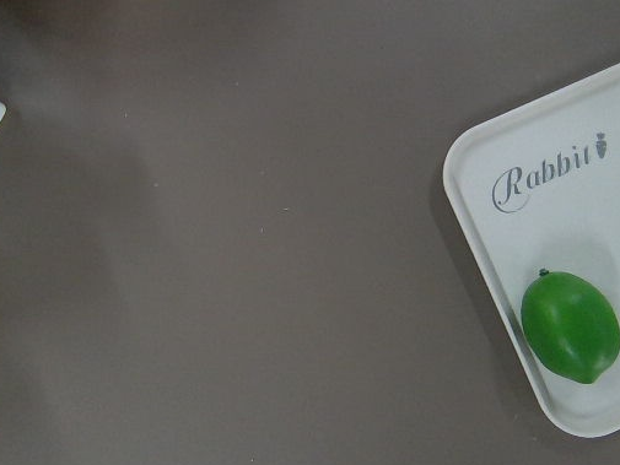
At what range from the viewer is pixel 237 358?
0.385m

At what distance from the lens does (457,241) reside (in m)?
0.391

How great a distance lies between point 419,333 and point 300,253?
97mm

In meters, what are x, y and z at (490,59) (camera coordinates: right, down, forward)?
(0.122, -0.117, 0.396)

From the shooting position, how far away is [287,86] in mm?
394

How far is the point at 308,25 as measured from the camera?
396 mm

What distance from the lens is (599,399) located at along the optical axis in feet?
1.261

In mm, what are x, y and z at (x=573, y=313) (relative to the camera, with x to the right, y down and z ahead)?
(159, 49, 345)

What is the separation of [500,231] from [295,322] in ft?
0.497

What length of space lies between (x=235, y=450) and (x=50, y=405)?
0.130 meters

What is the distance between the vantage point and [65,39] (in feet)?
1.294

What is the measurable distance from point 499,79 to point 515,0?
5.5 centimetres

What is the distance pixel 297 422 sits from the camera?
38.4 cm

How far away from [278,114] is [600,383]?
28.4cm

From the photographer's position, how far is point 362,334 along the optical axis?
15.23 inches

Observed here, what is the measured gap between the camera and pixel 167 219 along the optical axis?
389mm

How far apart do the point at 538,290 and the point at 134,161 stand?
10.94 inches

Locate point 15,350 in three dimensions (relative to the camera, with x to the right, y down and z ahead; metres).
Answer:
(-0.202, 0.081, 0.384)
